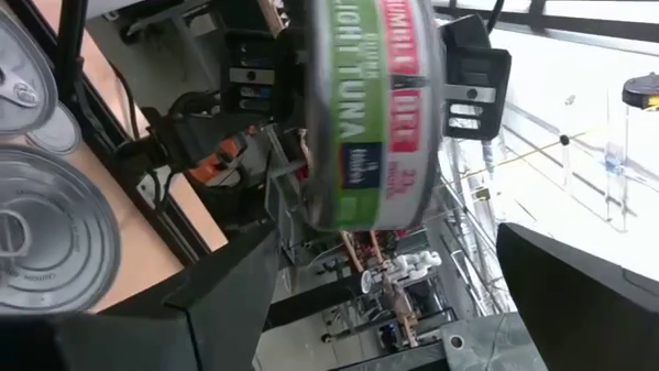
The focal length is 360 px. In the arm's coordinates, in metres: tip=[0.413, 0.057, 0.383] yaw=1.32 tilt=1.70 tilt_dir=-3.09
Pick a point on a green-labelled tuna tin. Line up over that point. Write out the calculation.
Green-labelled tuna tin: at (372, 39)
Spot straight below the gripper: (388, 236)
Offset right in the image ≈ -0.052 m
Offset up in the image ≈ -0.015 m (as if seen from straight overhead; perspective puts the point's pixel above the landing spot)
Image right, in the arm's axes = (cos(yaw), sin(yaw)) = (cos(1.32), sin(1.32)) = (0.248, 0.969)
Image up, in the arm's axes = (-sin(yaw), cos(yaw)) = (-0.969, 0.248)
Move = offset right × image right + offset up × image up = -0.052 × (0.248, 0.969) + (-0.015) × (-0.969, 0.248) = (0.002, -0.054) m
Target = tip + move = (0.413, 0.057) + (0.002, -0.054) = (0.415, 0.003) m
Length of the move = √(0.002² + (-0.054)²) = 0.054 m
Lined up to begin with (within 0.02 m)? 0.054 ≥ 0.02, so no
